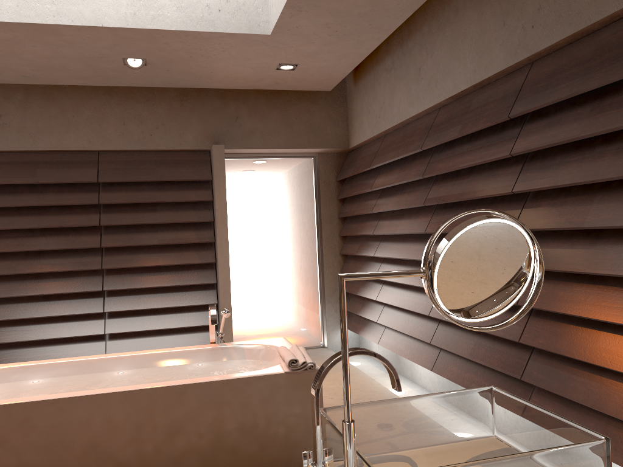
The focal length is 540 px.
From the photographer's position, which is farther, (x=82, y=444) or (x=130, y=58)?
(x=130, y=58)

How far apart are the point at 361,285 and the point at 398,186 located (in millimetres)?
1195

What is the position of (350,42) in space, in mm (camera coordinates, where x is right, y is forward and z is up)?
(275, 3788, 1339)

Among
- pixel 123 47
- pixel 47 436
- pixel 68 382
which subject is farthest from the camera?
pixel 123 47

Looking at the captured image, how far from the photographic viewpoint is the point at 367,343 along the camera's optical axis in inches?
212

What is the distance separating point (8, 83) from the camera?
14.3 ft

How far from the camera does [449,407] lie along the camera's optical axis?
1179 millimetres

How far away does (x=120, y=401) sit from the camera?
2.44 m

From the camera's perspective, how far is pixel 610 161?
215 cm

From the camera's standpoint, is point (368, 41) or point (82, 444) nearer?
point (82, 444)

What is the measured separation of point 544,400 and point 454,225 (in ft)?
3.72

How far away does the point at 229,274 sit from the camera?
4.79m

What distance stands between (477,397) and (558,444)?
0.71ft

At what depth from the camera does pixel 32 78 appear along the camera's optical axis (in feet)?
14.0

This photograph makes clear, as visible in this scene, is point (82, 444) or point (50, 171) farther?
point (50, 171)

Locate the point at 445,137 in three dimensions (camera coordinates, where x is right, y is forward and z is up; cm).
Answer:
(84, 336, 60)

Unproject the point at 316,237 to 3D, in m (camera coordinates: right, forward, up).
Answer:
(0.05, 5.55, -0.04)

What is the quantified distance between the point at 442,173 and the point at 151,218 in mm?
2611

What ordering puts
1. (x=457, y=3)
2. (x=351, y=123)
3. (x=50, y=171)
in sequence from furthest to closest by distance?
1. (x=351, y=123)
2. (x=50, y=171)
3. (x=457, y=3)

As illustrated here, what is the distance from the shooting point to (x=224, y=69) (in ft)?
14.0

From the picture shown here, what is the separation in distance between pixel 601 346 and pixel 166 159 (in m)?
3.87

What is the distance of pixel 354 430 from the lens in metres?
0.80

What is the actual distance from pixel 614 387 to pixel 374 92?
3.14 meters
